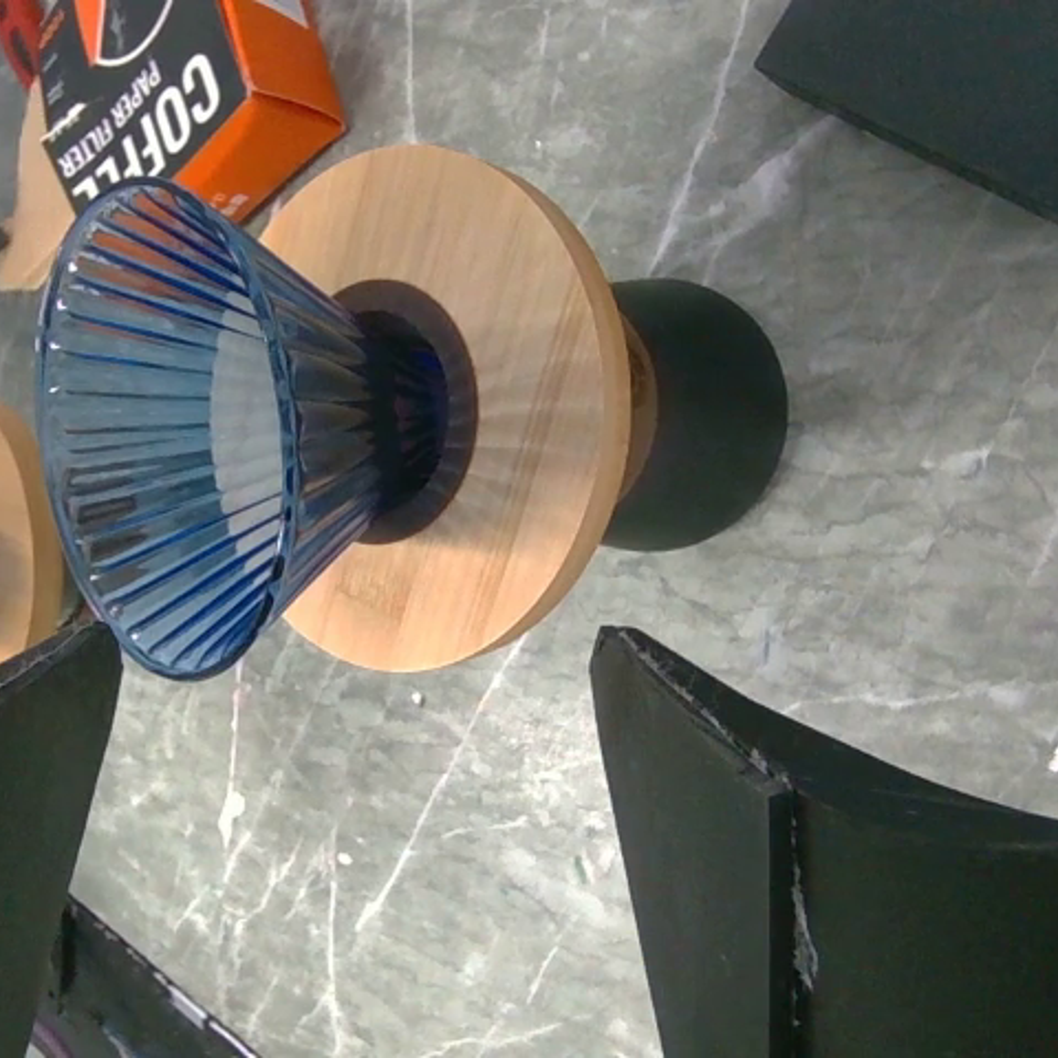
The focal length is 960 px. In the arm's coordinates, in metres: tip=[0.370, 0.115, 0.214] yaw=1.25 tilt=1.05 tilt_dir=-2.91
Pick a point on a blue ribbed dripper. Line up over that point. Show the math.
Blue ribbed dripper: at (241, 419)
Going straight down, the gripper lands at: (812, 563)
Offset right in the picture: about -0.081 m
Offset up in the picture: about 0.042 m
Picture right, in the arm's axes = (cos(yaw), sin(yaw)) = (cos(1.25), sin(1.25)) = (0.315, 0.949)
Picture up, in the arm's axes = (-sin(yaw), cos(yaw)) = (-0.949, 0.315)
Move = offset right * picture right + offset up * picture up = -0.081 * (0.315, 0.949) + 0.042 * (-0.949, 0.315) = (-0.065, -0.064) m
New position = tip + move = (0.370, 0.115) + (-0.065, -0.064) = (0.305, 0.051) m
Length of the move = sqrt((-0.065)^2 + (-0.064)^2) = 0.091 m
Already lined up (within 0.02 m)? 0.091 >= 0.02, so no
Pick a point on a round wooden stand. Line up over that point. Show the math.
Round wooden stand: at (417, 221)
Going straight down, the gripper lands at: (812, 563)
Offset right in the picture: about -0.036 m
Offset up in the picture: about 0.083 m
Picture right, in the arm's axes = (cos(yaw), sin(yaw)) = (cos(1.25), sin(1.25)) = (0.315, 0.949)
Picture up, in the arm's axes = (-sin(yaw), cos(yaw)) = (-0.949, 0.315)
Move = offset right * picture right + offset up * picture up = -0.036 * (0.315, 0.949) + 0.083 * (-0.949, 0.315) = (-0.090, -0.008) m
New position = tip + move = (0.370, 0.115) + (-0.090, -0.008) = (0.280, 0.107) m
Length of the move = sqrt((-0.090)^2 + (-0.008)^2) = 0.090 m
Already lined up (within 0.02 m)? 0.090 >= 0.02, so no
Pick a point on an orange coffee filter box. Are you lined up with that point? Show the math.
Orange coffee filter box: at (184, 93)
Going straight down, the gripper lands at: (812, 563)
Offset right in the picture: about -0.239 m
Offset up in the picture: about 0.192 m
Picture right, in the arm's axes = (cos(yaw), sin(yaw)) = (cos(1.25), sin(1.25)) = (0.315, 0.949)
Picture up, in the arm's axes = (-sin(yaw), cos(yaw)) = (-0.949, 0.315)
Move = offset right * picture right + offset up * picture up = -0.239 * (0.315, 0.949) + 0.192 * (-0.949, 0.315) = (-0.257, -0.166) m
New position = tip + move = (0.370, 0.115) + (-0.257, -0.166) = (0.113, -0.051) m
Length of the move = sqrt((-0.257)^2 + (-0.166)^2) = 0.306 m
Lined up (within 0.02 m)? 0.306 >= 0.02, so no
